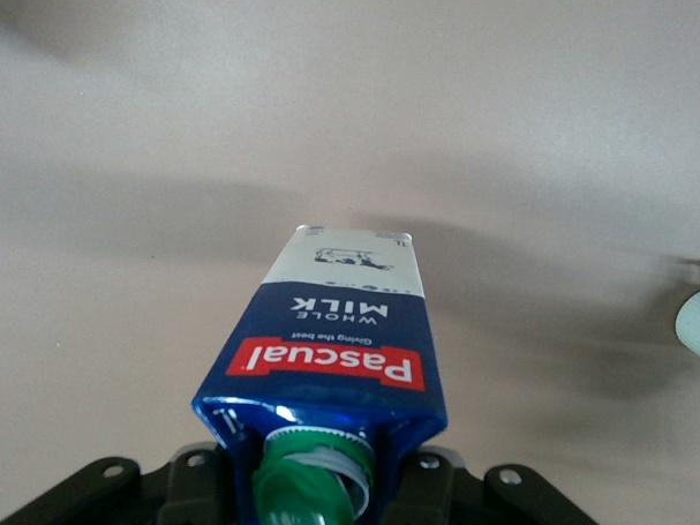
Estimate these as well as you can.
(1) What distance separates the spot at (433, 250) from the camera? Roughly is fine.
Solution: 453 millimeters.
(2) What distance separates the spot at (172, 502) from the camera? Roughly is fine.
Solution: 92 millimeters.
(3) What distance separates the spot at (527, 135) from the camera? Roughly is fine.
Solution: 418 millimeters.
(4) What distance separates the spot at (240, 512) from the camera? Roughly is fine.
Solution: 121 millimeters.
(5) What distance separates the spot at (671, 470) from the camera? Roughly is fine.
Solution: 539 millimeters.
